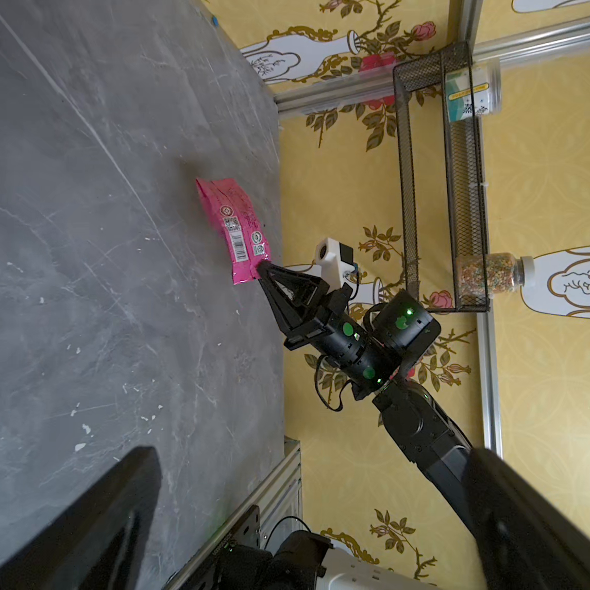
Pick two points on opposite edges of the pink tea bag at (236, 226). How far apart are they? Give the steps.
Actual span ≈ 12.3 cm
Edge pixels: (218, 180), (257, 278)
Span in the image = √((257 - 218)² + (278 - 180)²) = 105 px
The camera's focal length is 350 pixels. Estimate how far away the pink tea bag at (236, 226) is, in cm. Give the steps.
Depth = focal length · actual span / span in the image = 350 · 12.3 / 105 = 41.0 cm
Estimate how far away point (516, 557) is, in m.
0.072
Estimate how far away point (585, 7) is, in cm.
59.6
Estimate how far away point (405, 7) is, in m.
0.586
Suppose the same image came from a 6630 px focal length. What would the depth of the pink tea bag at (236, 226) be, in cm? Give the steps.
Depth = focal length · actual span / span in the image = 6630 · 12.3 / 105 = 776.7 cm
